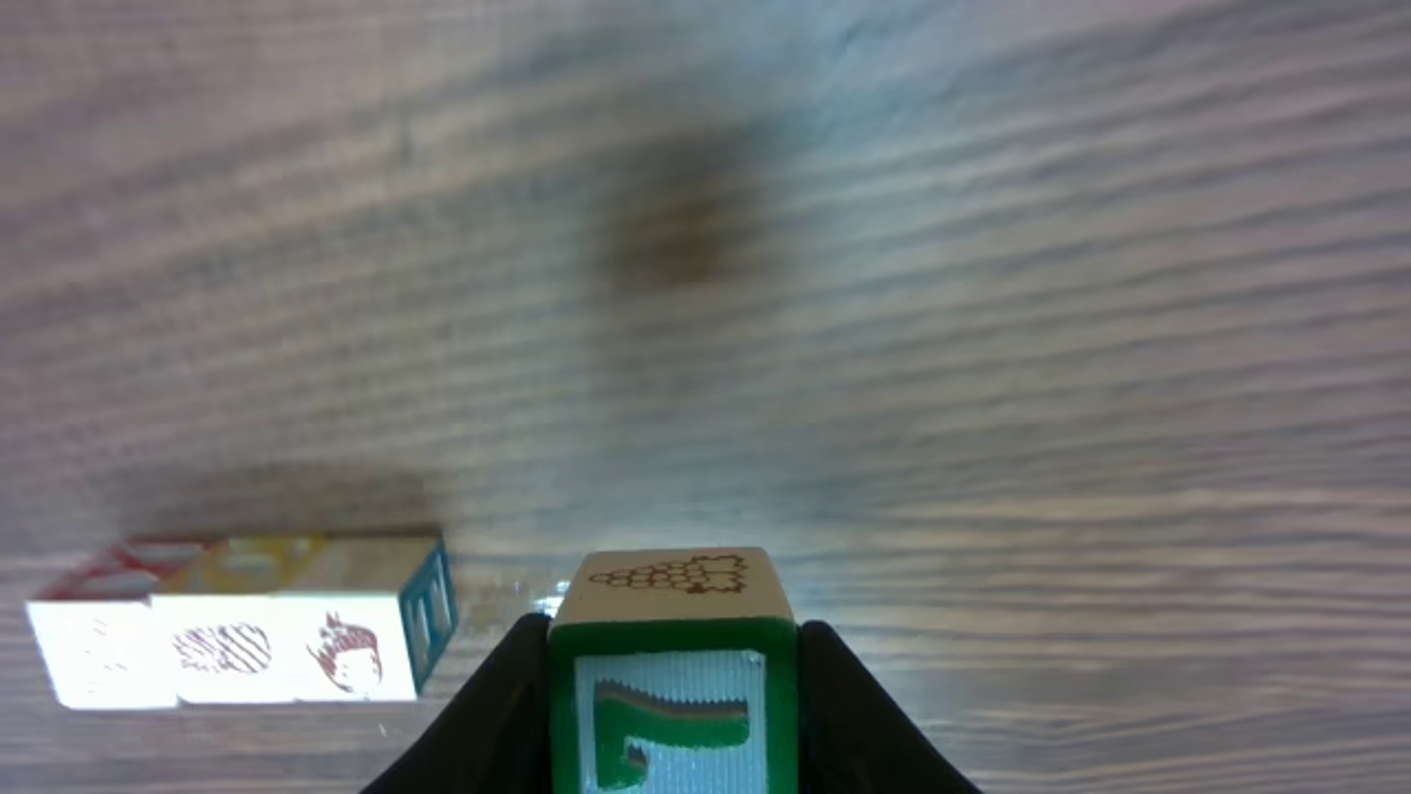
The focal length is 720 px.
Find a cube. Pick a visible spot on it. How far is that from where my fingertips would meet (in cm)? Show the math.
Where the fingertips would meet: at (697, 657), depth ≈ 9.5 cm
Cube: at (673, 669), depth ≈ 8.2 cm
Forward = object depth - fingertip depth = 8.2 - 9.5 = -1.3 cm
Right of the fingertips ≈ -0.3 cm
Down from the fingertips ≈ -0.3 cm
Total distance = √(forward² + right² + down²) = √((-1.3)² + (-0.3)² + (-0.3)²) = 1.4 cm
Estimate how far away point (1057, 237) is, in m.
0.167
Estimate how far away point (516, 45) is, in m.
0.158
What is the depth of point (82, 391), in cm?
18.4
